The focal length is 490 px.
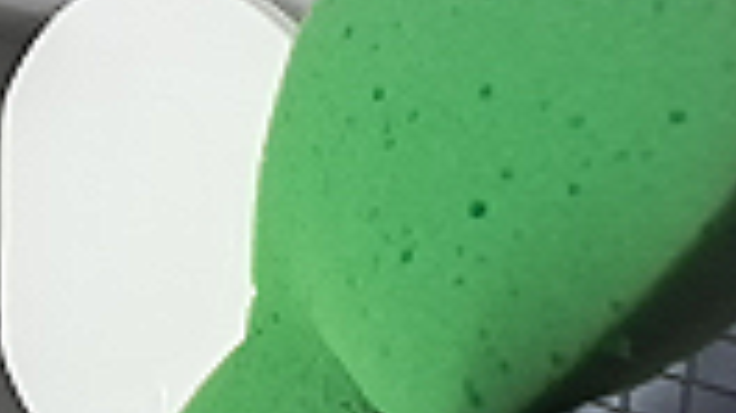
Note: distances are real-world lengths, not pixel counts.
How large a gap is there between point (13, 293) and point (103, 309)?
13.9cm

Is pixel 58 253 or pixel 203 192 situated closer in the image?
pixel 203 192

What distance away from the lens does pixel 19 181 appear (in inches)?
17.89

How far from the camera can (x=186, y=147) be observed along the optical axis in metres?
0.336

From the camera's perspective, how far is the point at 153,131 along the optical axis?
35.6 centimetres

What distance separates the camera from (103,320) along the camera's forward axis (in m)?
0.387

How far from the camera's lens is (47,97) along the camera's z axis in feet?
1.408

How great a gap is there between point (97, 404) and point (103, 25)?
0.990ft

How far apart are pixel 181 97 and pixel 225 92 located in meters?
0.045

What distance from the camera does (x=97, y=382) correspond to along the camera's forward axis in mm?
380

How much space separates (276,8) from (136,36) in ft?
0.425

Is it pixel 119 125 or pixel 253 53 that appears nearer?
pixel 253 53

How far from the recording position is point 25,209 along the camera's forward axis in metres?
0.448

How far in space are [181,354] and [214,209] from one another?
105 mm

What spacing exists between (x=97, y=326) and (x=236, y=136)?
217mm

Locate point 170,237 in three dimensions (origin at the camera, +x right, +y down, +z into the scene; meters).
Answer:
(-0.144, 0.022, 0.344)

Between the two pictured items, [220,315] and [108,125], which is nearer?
[220,315]

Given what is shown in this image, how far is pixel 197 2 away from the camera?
1.040ft

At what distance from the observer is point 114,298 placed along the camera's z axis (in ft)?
1.248

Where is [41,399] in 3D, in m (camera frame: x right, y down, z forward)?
(-0.279, 0.165, 0.397)

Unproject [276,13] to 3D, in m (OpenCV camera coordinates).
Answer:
(-0.056, -0.117, 0.293)
